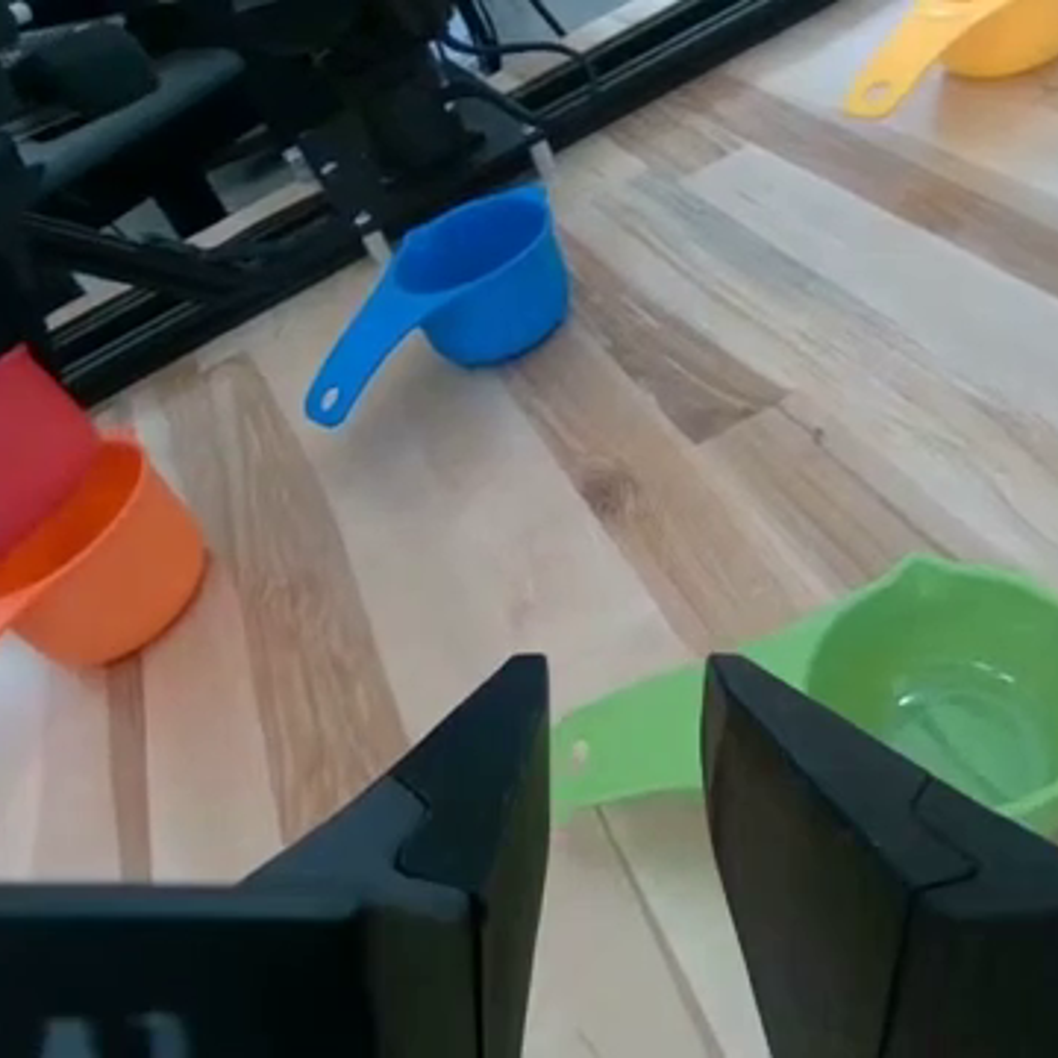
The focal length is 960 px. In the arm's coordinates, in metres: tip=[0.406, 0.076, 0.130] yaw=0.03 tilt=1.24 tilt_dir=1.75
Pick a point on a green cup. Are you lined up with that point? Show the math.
Green cup: pixel (974, 671)
Where the gripper would land if lowered vertically: below the picture
Offset right in the picture ≈ 0.051 m
Offset up in the picture ≈ 0.084 m
Picture right, in the arm's axes = (cos(yaw), sin(yaw)) = (cos(0.03), sin(0.03)) = (1.000, 0.030)
Picture up, in the arm's axes = (-sin(yaw), cos(yaw)) = (-0.030, 1.000)
Move = offset right × picture right + offset up × picture up = 0.051 × (1.000, 0.030) + 0.084 × (-0.030, 1.000) = (0.048, 0.086) m
Goal = tip + move = (0.406, 0.076) + (0.048, 0.086) = (0.454, 0.162) m
Distance to move = √(0.048² + 0.086²) = 0.098 m
Lined up (within 0.02 m)? 0.098 ≥ 0.02, so no
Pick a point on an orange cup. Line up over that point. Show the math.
Orange cup: pixel (92, 586)
Where the gripper would land if lowered vertically: below the picture
Offset right in the picture ≈ -0.218 m
Offset up in the picture ≈ 0.174 m
Picture right, in the arm's axes = (cos(yaw), sin(yaw)) = (cos(0.03), sin(0.03)) = (1.000, 0.030)
Picture up, in the arm's axes = (-sin(yaw), cos(yaw)) = (-0.030, 1.000)
Move = offset right × picture right + offset up × picture up = -0.218 × (1.000, 0.030) + 0.174 × (-0.030, 1.000) = (-0.223, 0.167) m
Goal = tip + move = (0.406, 0.076) + (-0.223, 0.167) = (0.183, 0.243) m
Distance to move = √((-0.223)² + 0.167²) = 0.279 m
Lined up to begin with (within 0.02 m)? 0.279 ≥ 0.02, so no
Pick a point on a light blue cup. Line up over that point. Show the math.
Light blue cup: pixel (504, 298)
Where the gripper would land if lowered vertically: below the picture
Offset right in the picture ≈ -0.065 m
Offset up in the picture ≈ 0.296 m
Picture right, in the arm's axes = (cos(yaw), sin(yaw)) = (cos(0.03), sin(0.03)) = (1.000, 0.030)
Picture up, in the arm's axes = (-sin(yaw), cos(yaw)) = (-0.030, 1.000)
Move = offset right × picture right + offset up × picture up = -0.065 × (1.000, 0.030) + 0.296 × (-0.030, 1.000) = (-0.074, 0.294) m
Goal = tip + move = (0.406, 0.076) + (-0.074, 0.294) = (0.332, 0.370) m
Distance to move = √((-0.074)² + 0.294²) = 0.303 m
Lined up to begin with (within 0.02 m)? 0.303 ≥ 0.02, so no
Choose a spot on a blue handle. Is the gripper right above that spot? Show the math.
Blue handle: pixel (392, 312)
Where the gripper would land if lowered vertically: below the picture
Offset right in the picture ≈ -0.110 m
Offset up in the picture ≈ 0.292 m
Picture right, in the arm's axes = (cos(yaw), sin(yaw)) = (cos(0.03), sin(0.03)) = (1.000, 0.030)
Picture up, in the arm's axes = (-sin(yaw), cos(yaw)) = (-0.030, 1.000)
Move = offset right × picture right + offset up × picture up = -0.110 × (1.000, 0.030) + 0.292 × (-0.030, 1.000) = (-0.119, 0.289) m
Goal = tip + move = (0.406, 0.076) + (-0.119, 0.289) = (0.287, 0.365) m
Distance to move = √((-0.119)² + 0.289²) = 0.313 m
Lined up (within 0.02 m)? 0.313 ≥ 0.02, so no
